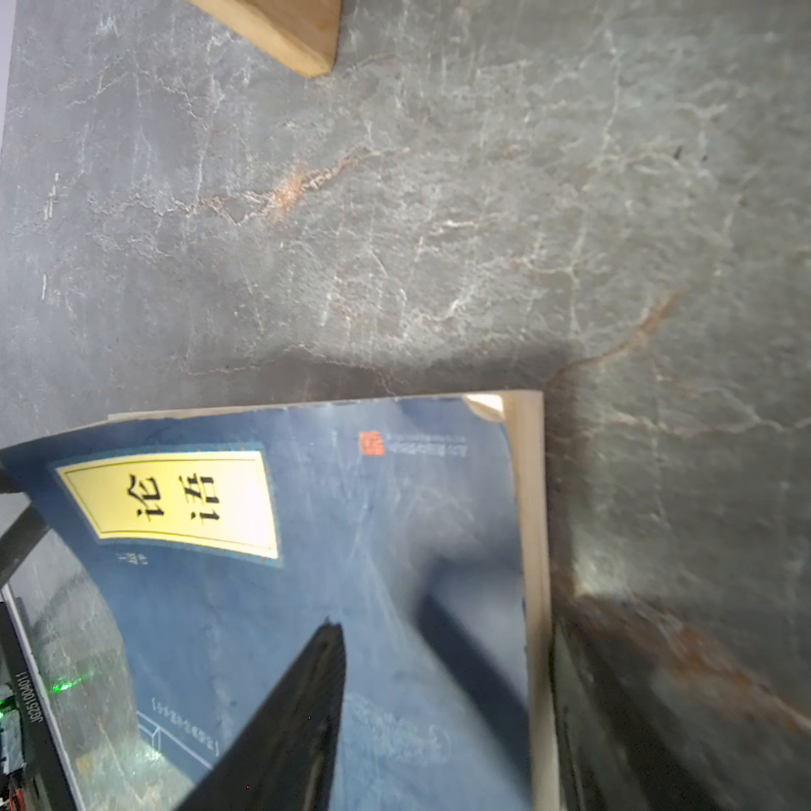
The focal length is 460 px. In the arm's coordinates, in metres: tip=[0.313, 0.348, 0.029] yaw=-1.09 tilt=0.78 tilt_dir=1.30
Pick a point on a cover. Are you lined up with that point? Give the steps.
Cover: at (282, 597)
Where the gripper would land, going straight down: (451, 643)
Error right in the image ~ -0.057 m
Error up in the image ~ -0.004 m
Image right, in the arm's axes = (cos(yaw), sin(yaw)) = (cos(-1.09), sin(-1.09)) = (0.462, -0.887)
Image up, in the arm's axes = (-sin(yaw), cos(yaw)) = (0.887, 0.462)
Move = error right * image right + error up * image up = -0.057 * (0.462, -0.887) + (-0.004) * (0.887, 0.462) = (-0.030, 0.049) m
New position = tip + move = (0.313, 0.348) + (-0.030, 0.049) = (0.283, 0.397) m
Distance to move = sqrt((-0.030)**2 + 0.049**2) = 0.057 m
Lined up (within 0.02 m)? 0.057 >= 0.02, so no
